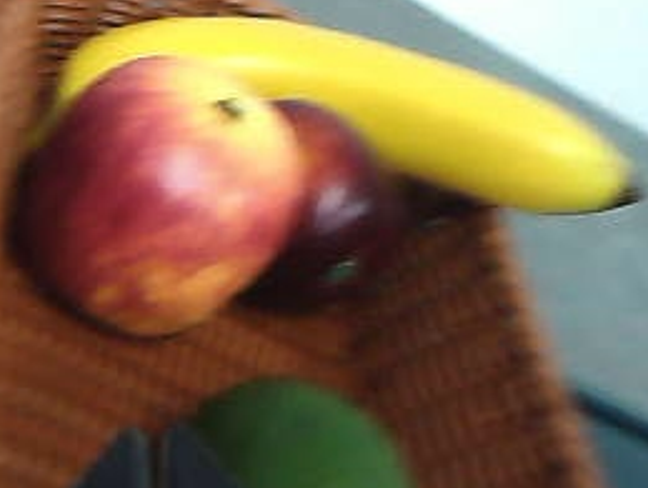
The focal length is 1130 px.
> closer to camera: the yellow banana @ column 389, row 108 or the red apple @ column 158, row 196?
red apple
> State how much farther from the camera the surface at column 639, row 153 is than the surface at column 6, row 63. (Unit: metres)
0.571
> Compute the depth of the dark plum-like fruit @ column 344, row 213 in camera coordinates. (Unit: metres)
0.349
> Could you check if the surface at column 549, row 16 is closer to the camera than 1 metre?
yes
> Work out how far the surface at column 431, row 389 is from the camera's viewpoint. (Unit: metres)
0.360
> Would the surface at column 626, row 354 be more than 0.2 metres from the camera in this shot?
yes
> Can you tell me which is farther away, the surface at column 506, row 464 or the surface at column 236, row 404?
surface at column 506, row 464
> Estimate, in the real 3D scene, the distance from the yellow banana @ column 389, row 108 to the dark plum-like fruit @ column 344, row 213. (Unit: metres)
0.051
